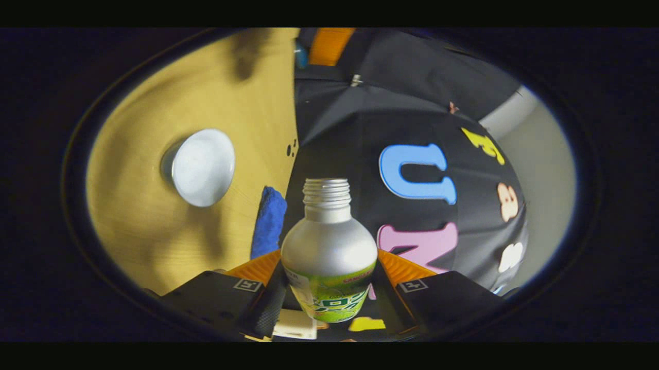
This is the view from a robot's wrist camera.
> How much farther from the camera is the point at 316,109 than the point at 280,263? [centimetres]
Measured from the camera, the point at 316,109 sits behind the point at 280,263 by 49.0 centimetres.
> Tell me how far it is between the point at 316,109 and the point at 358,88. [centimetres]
Straight-line distance, the point at 316,109 to the point at 358,88: 20.1 centimetres.
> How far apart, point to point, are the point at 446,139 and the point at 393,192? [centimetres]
The point at 446,139 and the point at 393,192 sit about 38.2 centimetres from each other.
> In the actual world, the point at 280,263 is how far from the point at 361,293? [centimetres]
A string stretched from the point at 280,263 to the point at 361,293 would measure 6.4 centimetres.
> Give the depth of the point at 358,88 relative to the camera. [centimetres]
The distance from the camera to the point at 358,88 is 53.0 centimetres.
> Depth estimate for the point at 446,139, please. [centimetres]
From the lens, the point at 446,139 is about 54.1 centimetres away.
